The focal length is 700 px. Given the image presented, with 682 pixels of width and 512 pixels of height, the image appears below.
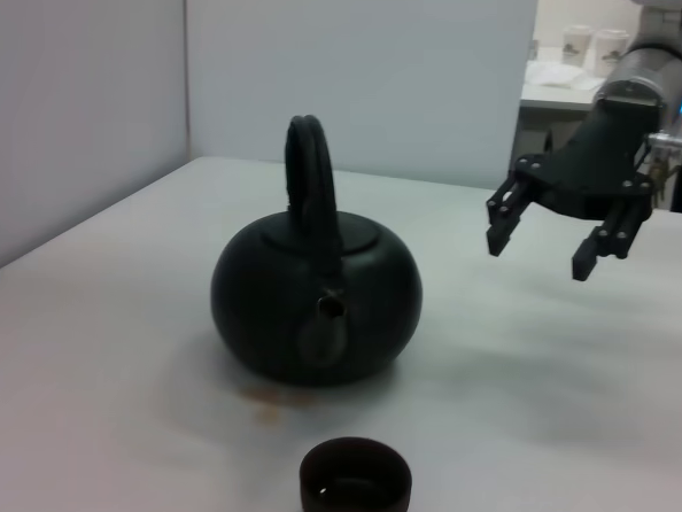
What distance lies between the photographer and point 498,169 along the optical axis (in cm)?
82.5

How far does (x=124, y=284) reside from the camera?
1.788ft

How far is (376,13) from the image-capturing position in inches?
30.65

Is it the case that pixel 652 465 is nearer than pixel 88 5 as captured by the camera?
Yes

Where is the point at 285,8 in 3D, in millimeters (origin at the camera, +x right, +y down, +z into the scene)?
(-63, -280, 794)

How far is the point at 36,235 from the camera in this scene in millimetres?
606

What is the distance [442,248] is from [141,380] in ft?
1.037

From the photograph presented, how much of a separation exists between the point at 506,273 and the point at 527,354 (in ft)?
0.435

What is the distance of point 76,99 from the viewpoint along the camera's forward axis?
633 mm

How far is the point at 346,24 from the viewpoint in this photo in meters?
0.790

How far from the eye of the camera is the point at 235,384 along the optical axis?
0.428 m

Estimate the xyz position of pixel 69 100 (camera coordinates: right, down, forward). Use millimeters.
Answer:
(-240, -138, 623)

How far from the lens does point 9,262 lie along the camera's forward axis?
1.898 feet

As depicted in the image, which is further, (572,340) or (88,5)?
(88,5)

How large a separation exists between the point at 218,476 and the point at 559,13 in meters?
2.116

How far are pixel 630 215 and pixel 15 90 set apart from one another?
18.12 inches

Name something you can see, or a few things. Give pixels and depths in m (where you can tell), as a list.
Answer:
- faint brownish stain (264, 400): 0.414 m
- teapot (317, 299)
